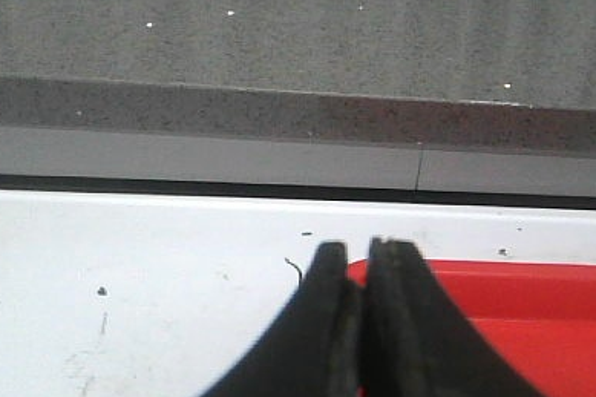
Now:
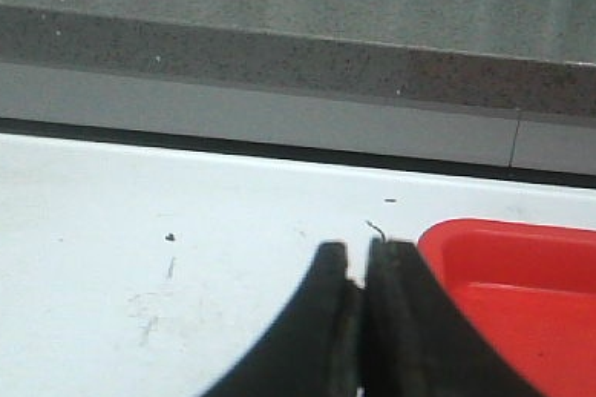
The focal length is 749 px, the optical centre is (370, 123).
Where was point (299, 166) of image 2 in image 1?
[221, 203]
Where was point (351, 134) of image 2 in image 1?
[269, 170]
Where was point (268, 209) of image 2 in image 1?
[193, 253]
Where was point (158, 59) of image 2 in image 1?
[79, 113]
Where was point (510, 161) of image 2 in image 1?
[416, 185]
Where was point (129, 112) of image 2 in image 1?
[55, 161]
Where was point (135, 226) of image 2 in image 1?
[68, 281]
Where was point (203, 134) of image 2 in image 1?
[128, 177]
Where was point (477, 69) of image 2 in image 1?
[380, 110]
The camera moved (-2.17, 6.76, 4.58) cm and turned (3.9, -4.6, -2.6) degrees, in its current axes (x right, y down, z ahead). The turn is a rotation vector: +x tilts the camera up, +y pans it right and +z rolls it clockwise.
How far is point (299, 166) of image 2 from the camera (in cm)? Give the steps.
Match in image 1: (221, 203)
Lens distortion: small
With the camera's turn undone = (221, 203) rotated by (-3.9, 4.6, 2.6) degrees = (277, 248)
Disparity in y = 248 - 166 = 82 px
Pixels from centre = 248 - 123 = 125 px
Depth = (focal length × move down - pixels from centre × move ahead) / disparity = (749 × 6.76 - 125 × 4.58) / 82 = (5063.24 - 572.5) / 82 = 4490.74 / 82 = 54.8 cm
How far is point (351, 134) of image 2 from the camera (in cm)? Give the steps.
Match in image 1: (269, 170)
Lens distortion: small
With the camera's turn undone = (269, 170) rotated by (-3.9, 4.6, 2.6) degrees = (326, 218)
Disparity in y = 218 - 134 = 84 px
Pixels from centre = 218 - 123 = 95 px
Depth = (focal length × move down - pixels from centre × move ahead) / disparity = (749 × 6.76 - 95 × 4.58) / 84 = (5063.24 - 435.1) / 84 = 4628.14 / 84 = 55.1 cm
